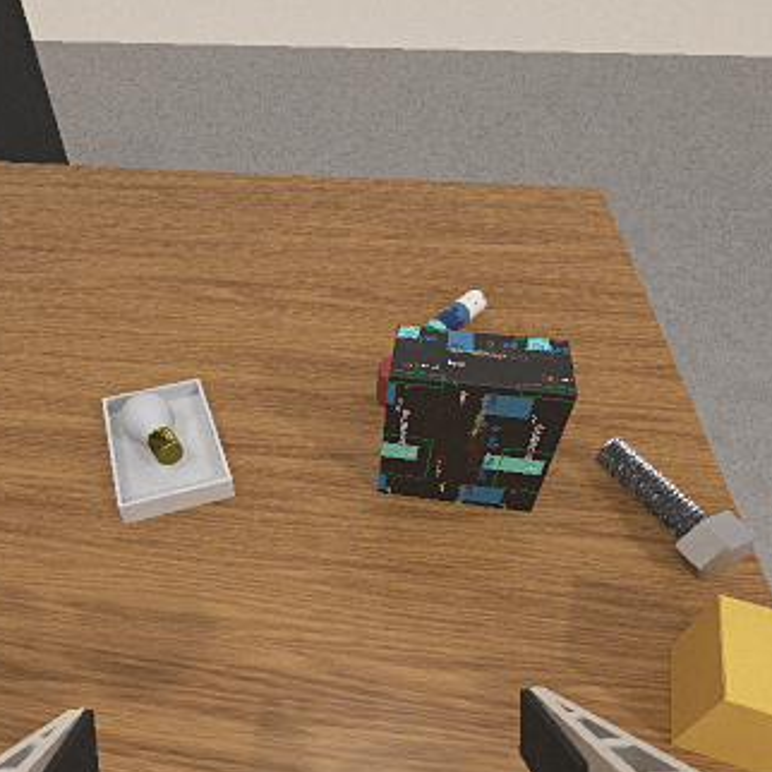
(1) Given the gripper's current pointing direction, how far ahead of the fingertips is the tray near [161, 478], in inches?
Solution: 8.9 in from the fingertips.
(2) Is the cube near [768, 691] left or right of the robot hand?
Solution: Right, that's it.
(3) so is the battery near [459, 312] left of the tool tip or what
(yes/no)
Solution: No.
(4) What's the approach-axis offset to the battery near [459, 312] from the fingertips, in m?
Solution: Roughly 0.327 m ahead of the tips.
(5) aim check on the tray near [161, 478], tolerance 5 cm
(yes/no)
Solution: No.
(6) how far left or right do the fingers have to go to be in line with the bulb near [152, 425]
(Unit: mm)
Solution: 89 mm to the left, roughly.
